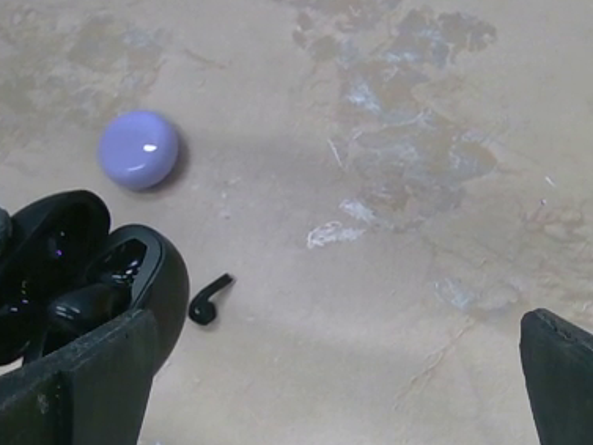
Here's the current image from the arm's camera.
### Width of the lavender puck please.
48 millimetres

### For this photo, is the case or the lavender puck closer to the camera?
the case

